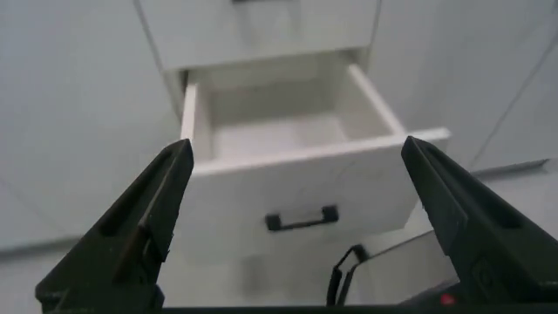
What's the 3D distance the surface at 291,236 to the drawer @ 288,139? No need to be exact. about 23 cm
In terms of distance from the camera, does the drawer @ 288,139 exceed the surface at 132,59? yes
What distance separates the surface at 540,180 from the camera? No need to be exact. about 102 cm
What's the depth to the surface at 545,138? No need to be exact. about 82 cm
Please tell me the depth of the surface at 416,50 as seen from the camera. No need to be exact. about 51 cm
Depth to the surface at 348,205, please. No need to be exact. about 39 cm
